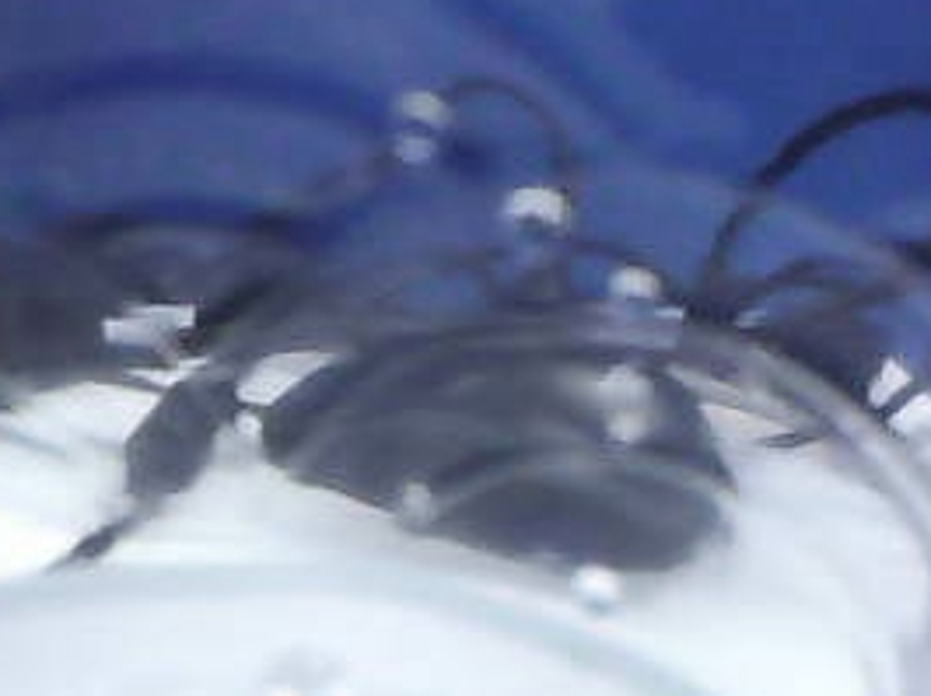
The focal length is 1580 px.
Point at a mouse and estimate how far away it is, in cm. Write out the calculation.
Position in the image: (544, 456)
Edge pixels: (265, 435), (730, 470)
Size in the image = √((730 - 265)² + (470 - 435)²) = 466 px
True size ≈ 10.1 cm
Depth = focal length · true size / size in the image = 1580 · 10.1 / 466 = 34.2 cm
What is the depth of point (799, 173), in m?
0.536
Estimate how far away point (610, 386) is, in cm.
33.4
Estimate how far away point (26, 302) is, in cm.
38.8
